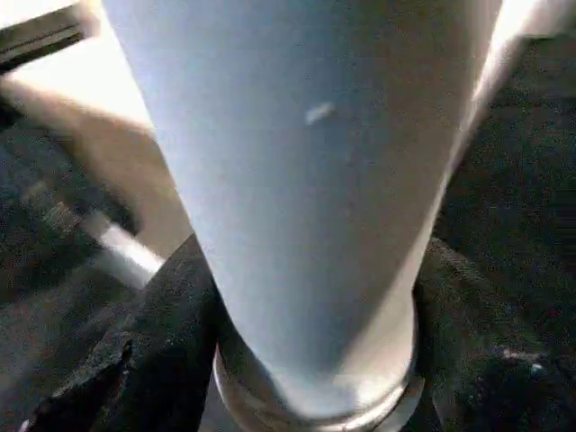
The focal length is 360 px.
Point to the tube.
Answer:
(306, 180)

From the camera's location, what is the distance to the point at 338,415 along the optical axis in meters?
0.082
